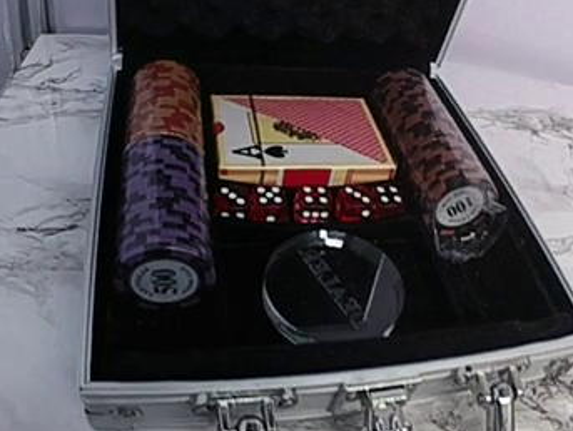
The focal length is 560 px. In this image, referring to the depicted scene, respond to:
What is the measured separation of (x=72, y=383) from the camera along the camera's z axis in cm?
20.3

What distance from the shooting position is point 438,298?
0.24 metres

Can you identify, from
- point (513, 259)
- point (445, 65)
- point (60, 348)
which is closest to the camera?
point (60, 348)

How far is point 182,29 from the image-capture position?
11.89 inches

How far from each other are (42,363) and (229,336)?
7.7cm

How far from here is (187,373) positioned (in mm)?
178

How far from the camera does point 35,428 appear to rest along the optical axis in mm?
186

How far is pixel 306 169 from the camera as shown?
0.28 metres

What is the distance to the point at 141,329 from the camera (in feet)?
0.65

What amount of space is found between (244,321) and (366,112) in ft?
0.50

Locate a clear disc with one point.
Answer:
(334, 284)

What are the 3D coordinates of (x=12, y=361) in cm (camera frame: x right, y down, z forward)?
(-11.0, 6.0, 20.4)

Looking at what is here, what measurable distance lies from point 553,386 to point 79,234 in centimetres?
23.2

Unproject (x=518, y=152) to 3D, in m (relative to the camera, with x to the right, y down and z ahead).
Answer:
(0.159, -0.042, 0.361)

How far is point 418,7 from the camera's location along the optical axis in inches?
12.27

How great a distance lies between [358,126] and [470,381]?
15.9 centimetres

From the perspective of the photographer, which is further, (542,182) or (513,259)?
(542,182)

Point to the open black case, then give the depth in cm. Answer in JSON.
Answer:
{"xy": [136, 405], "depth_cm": 17.5}

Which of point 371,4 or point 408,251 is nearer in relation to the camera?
point 408,251

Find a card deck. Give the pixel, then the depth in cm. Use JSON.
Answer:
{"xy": [303, 136], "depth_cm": 29.2}
